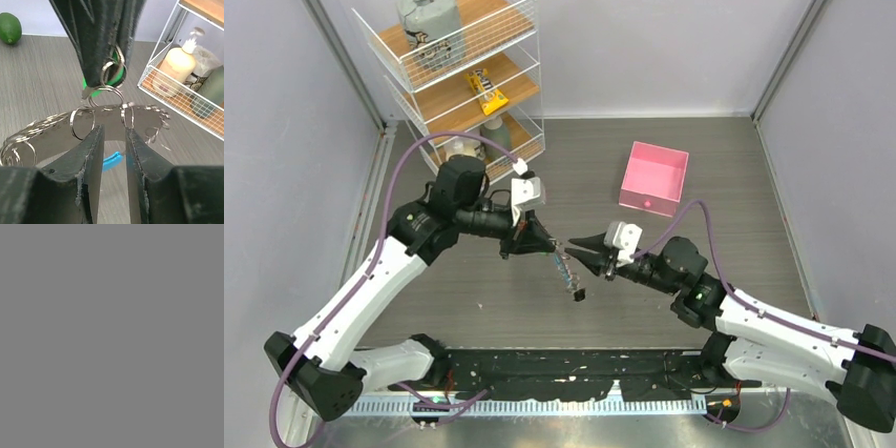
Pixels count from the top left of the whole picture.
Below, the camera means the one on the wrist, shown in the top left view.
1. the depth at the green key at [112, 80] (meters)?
Depth: 0.135 m.
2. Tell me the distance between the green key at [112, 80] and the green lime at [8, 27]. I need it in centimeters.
About 51.4 cm, straight-line.
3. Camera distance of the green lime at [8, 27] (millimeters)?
Roughly 537 mm from the viewpoint.
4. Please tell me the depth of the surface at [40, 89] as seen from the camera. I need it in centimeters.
Maybe 50.1 cm.
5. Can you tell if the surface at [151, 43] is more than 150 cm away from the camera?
no
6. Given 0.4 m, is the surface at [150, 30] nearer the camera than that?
no
